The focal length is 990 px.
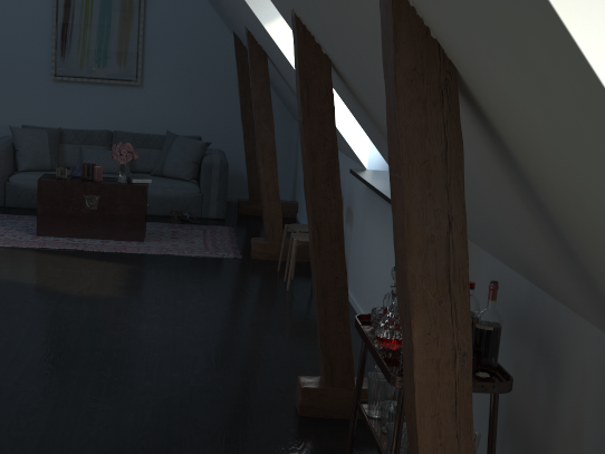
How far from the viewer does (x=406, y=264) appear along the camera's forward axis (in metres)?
2.39

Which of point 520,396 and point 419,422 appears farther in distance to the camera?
point 520,396

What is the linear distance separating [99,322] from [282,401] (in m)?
1.60

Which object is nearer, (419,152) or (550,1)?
(550,1)

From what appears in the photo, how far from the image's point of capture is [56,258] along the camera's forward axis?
7604 mm

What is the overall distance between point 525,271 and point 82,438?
200 cm

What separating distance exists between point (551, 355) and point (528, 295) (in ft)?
1.01

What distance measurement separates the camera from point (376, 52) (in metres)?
3.17

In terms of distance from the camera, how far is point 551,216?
2468mm

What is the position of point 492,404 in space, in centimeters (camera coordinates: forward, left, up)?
(309, -59, -55)

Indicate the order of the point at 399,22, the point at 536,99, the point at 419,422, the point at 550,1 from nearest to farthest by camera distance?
the point at 550,1 → the point at 536,99 → the point at 399,22 → the point at 419,422

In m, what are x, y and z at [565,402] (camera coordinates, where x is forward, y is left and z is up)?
(3.11, -0.82, -0.55)

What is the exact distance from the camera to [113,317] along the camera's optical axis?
608 centimetres

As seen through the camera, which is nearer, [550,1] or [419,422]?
[550,1]

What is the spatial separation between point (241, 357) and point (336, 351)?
1.01 m

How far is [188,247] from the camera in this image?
841 centimetres

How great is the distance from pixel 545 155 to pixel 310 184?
239 cm

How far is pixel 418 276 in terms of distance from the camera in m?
2.40

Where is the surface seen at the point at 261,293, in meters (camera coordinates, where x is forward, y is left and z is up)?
(6.99, 0.29, -0.47)

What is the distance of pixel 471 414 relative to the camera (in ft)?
8.14

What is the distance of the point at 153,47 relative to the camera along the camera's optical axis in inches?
426

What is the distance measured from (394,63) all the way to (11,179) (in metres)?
8.00

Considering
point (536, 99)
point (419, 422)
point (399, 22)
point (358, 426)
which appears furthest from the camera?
point (358, 426)
